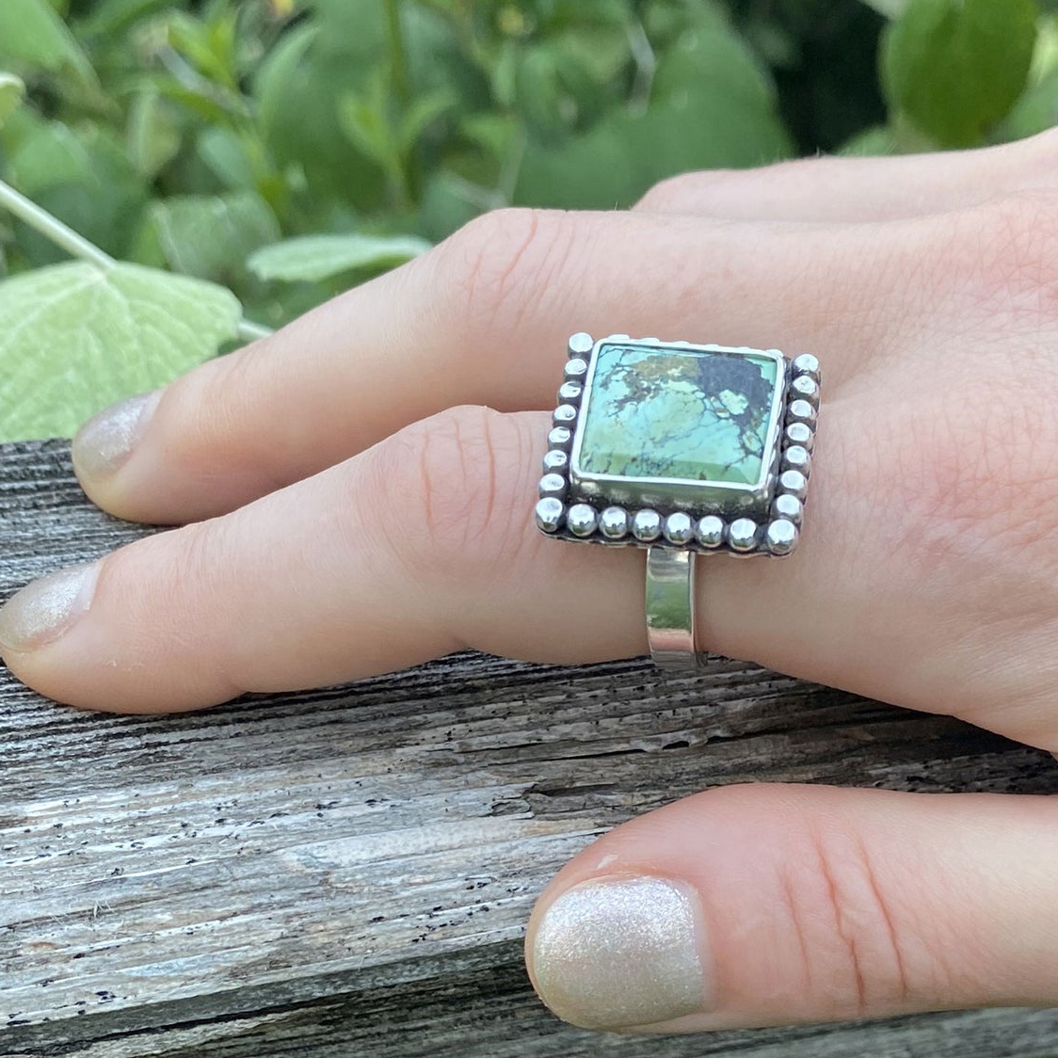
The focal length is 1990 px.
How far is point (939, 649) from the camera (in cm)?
15.6
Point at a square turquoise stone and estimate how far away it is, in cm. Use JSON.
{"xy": [678, 421], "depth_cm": 15.7}
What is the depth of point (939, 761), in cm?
16.0
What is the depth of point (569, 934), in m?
0.137
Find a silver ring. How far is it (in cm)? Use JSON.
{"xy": [680, 463], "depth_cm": 15.4}
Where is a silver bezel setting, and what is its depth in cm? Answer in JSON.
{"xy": [678, 494], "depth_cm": 15.4}
